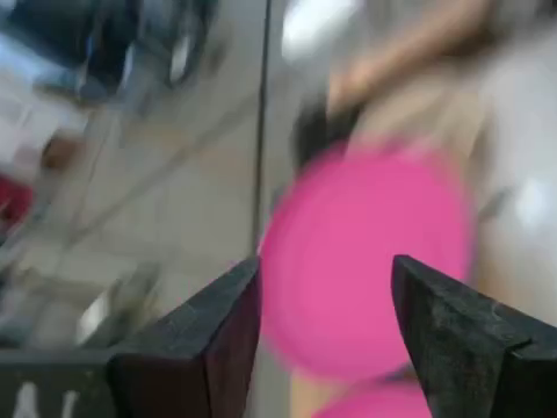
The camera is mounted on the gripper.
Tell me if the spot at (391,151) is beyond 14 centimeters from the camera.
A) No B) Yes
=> B)
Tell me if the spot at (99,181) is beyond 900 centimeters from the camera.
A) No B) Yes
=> A)
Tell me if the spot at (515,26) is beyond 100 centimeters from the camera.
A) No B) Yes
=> A)
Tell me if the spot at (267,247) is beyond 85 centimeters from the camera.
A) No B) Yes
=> A)
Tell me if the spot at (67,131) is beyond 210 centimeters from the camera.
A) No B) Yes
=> B)
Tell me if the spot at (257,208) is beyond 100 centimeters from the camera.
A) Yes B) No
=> A)
